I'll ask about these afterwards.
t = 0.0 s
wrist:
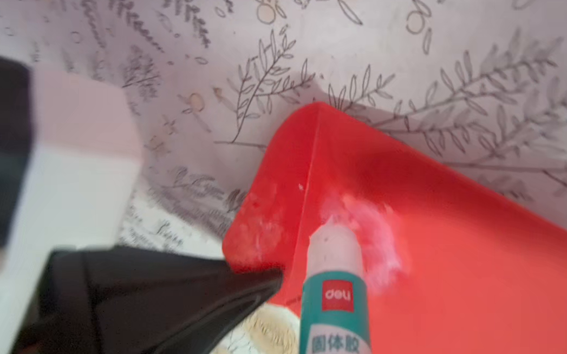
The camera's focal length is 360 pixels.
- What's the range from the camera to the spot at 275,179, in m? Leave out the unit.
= 0.155
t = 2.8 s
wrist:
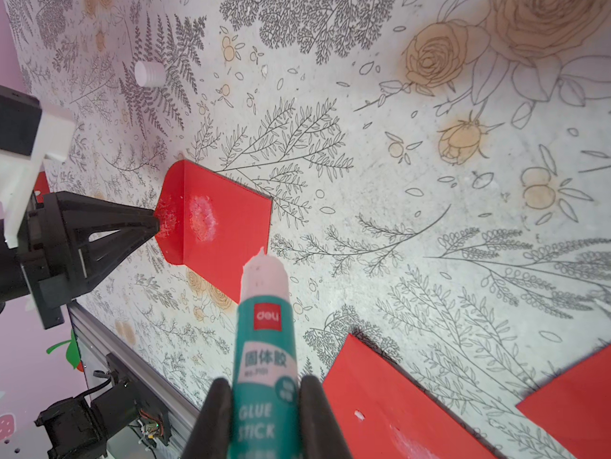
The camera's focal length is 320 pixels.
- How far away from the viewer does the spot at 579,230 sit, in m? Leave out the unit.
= 0.150
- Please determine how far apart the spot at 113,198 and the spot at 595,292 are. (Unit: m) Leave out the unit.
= 0.466
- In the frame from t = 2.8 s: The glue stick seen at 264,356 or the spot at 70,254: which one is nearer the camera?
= glue stick seen at 264,356
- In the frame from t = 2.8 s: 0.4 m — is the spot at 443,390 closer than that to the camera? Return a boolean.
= True
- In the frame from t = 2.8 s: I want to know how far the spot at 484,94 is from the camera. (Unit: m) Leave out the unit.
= 0.154
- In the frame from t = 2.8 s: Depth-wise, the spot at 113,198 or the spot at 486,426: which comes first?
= spot at 486,426
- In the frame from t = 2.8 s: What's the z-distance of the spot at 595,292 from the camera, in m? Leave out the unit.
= 0.154
